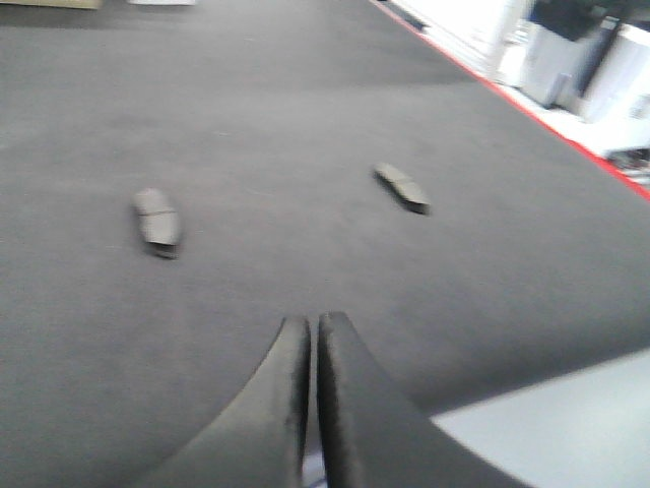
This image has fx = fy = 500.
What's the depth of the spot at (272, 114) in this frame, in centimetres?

81.8 cm

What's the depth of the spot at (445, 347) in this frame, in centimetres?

49.1 cm

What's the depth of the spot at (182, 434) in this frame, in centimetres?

37.8 cm

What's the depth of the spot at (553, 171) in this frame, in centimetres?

81.3 cm

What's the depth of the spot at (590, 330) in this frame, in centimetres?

55.6 cm

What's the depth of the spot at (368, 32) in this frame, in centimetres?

124.8 cm

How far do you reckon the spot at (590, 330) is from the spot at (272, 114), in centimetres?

54.2 cm

